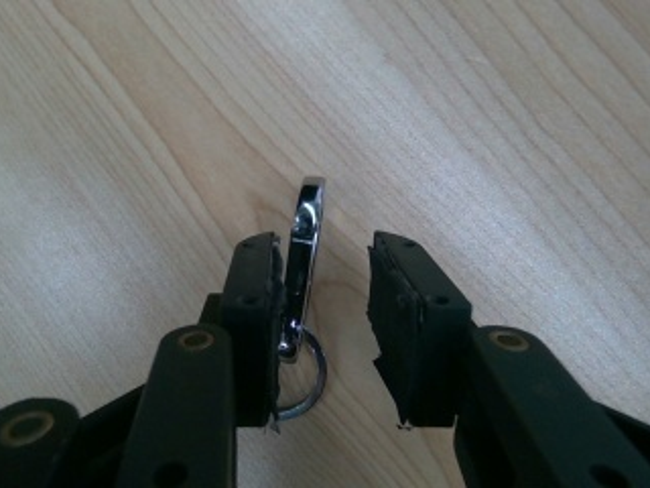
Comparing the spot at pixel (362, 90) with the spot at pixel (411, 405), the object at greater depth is the spot at pixel (362, 90).
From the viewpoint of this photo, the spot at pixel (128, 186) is 12.7 centimetres away.
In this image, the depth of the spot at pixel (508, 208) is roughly 12.7 centimetres.
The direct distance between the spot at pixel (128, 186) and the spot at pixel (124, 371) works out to 5.5 centimetres.
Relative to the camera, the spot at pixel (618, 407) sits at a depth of 12.6 centimetres.
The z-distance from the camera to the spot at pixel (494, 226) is 12.7 centimetres.
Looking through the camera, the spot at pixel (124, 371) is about 12.5 centimetres away.
